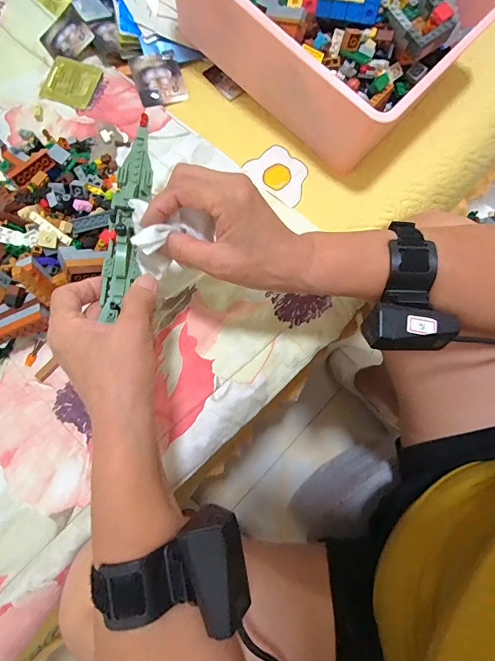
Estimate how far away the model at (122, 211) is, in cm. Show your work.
Edge pixels: (143, 113), (113, 322)
Real span ≈ 17.6 cm
Span in the image = √((143 − 113)² + (322 − 113)²) = 211 px
Focal length ≈ 370 px
Depth = focal length × real span / span in the image = 370 × 17.6 / 211 = 30.9 cm
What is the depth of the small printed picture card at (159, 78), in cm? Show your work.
Edge pixels: (148, 55), (165, 106)
Real span ≈ 6.8 cm
Span in the image = √((165 − 148)² + (106 − 55)²) = 54 px
Depth = focal length × real span / span in the image = 370 × 6.8 / 54 = 46.6 cm
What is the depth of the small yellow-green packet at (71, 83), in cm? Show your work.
Edge pixels: (47, 75), (95, 92)
Real span ≈ 6.5 cm
Span in the image = √((95 − 47)² + (92 − 75)²) = 51 px
Depth = focal length × real span / span in the image = 370 × 6.5 / 51 = 47.2 cm
